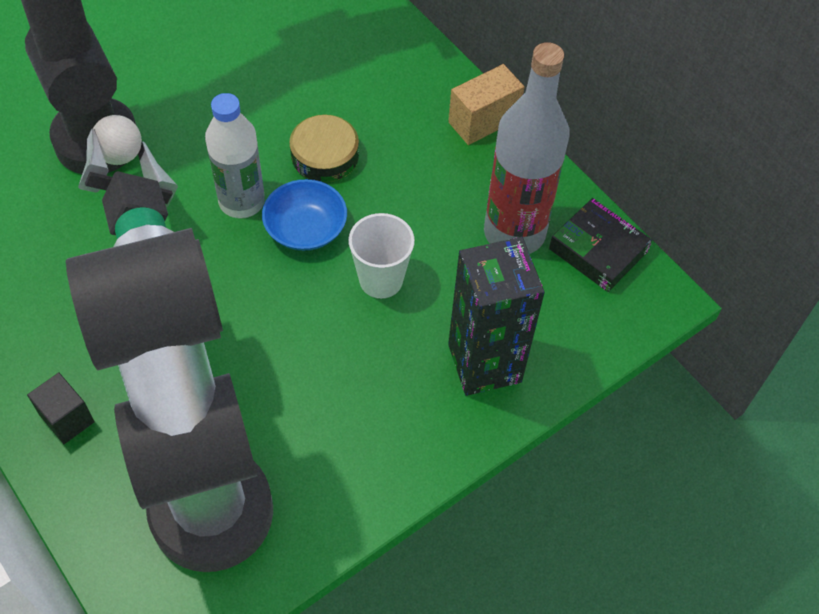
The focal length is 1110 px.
**Work out how far the block at column 61, row 408 is from the bottle at column 529, row 157.**
0.55 meters.

**Along the viewing direction, how far away is the block at column 61, row 408?**
1.15 meters.

**I need to know if the box at column 600, row 244 is closer than 0.6 meters to the camera.**
No.

**By what amount is the point at column 721, row 233 deeper than the bottle at column 529, row 157?**
0.49 meters.

**At what distance from the camera does the point at column 614, row 232 appear?**
1.31 meters.

**So how far away from us is the point at column 309, row 137 in this picture?**
1.36 meters.

